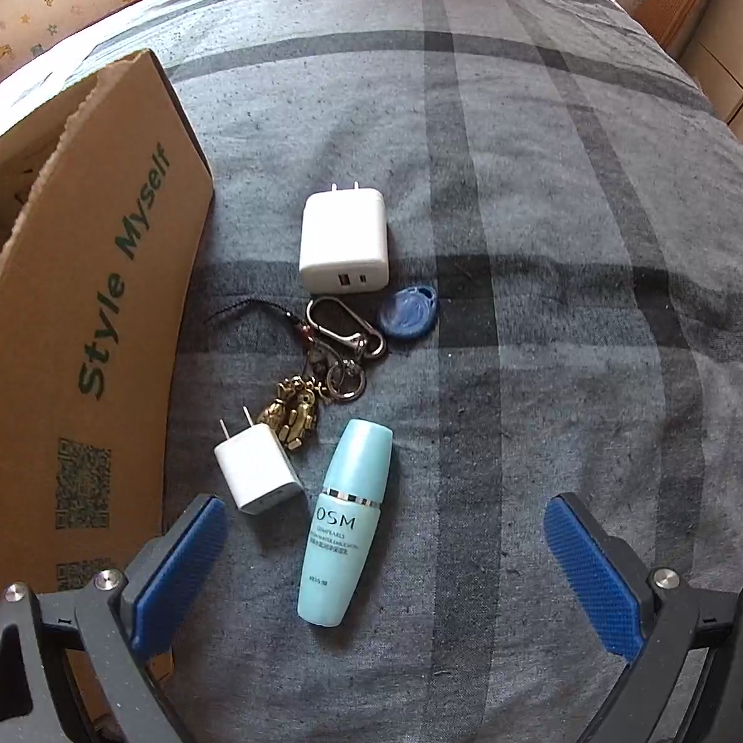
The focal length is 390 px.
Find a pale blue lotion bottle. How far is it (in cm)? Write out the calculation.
Pixel: (345, 518)
Endpoints: (312, 514), (374, 532)
Size in pixels = √((374 − 312)² + (532 − 514)²) = 65 px
True size ≈ 2.6 cm
Distance = focal length × true size ÷ size in pixels = 390 × 2.6 ÷ 65 = 15.6 cm
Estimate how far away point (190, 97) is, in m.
0.246
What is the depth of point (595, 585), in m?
0.074
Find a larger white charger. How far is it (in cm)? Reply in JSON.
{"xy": [345, 245], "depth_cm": 17.2}
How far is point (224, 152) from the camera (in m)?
0.219
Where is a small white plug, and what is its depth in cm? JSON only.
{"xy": [254, 464], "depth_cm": 14.9}
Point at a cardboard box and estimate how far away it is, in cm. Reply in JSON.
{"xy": [76, 421], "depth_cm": 10.4}
